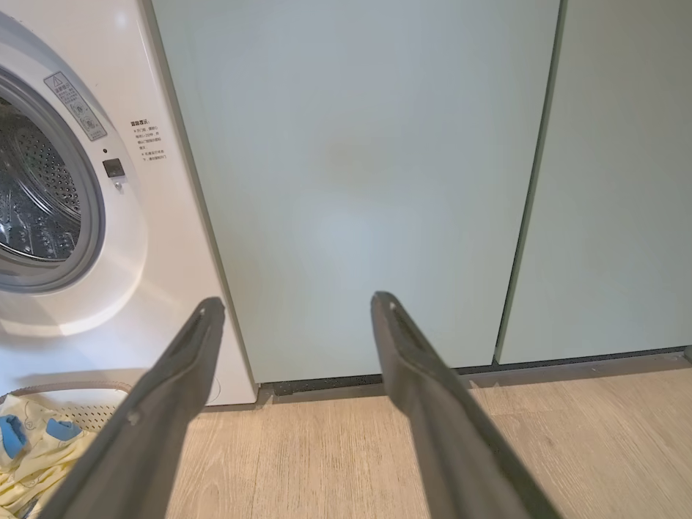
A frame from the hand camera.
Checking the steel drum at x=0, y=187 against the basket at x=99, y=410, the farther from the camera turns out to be the basket.
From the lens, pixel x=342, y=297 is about 54.6 centimeters away.
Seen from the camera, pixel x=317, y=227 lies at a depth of 48.1 centimeters.
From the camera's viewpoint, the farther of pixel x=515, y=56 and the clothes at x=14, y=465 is the clothes at x=14, y=465.
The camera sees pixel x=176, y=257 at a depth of 47.9 centimeters.
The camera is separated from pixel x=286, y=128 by 41.1 centimeters.
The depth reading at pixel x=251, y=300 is 53.2 centimeters.
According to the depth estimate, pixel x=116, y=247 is 48.0 centimeters from the camera.
